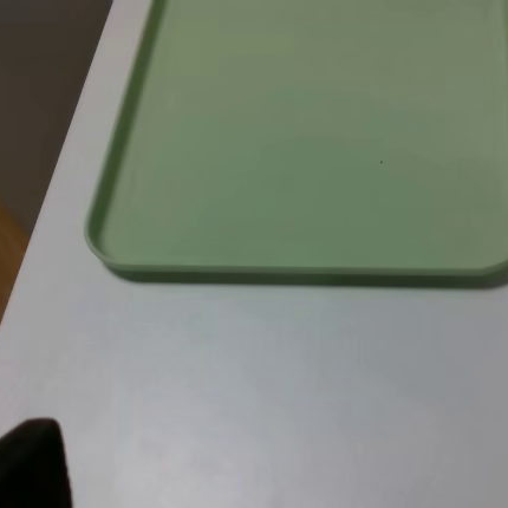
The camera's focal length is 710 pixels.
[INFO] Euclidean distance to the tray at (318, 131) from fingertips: 0.348 m
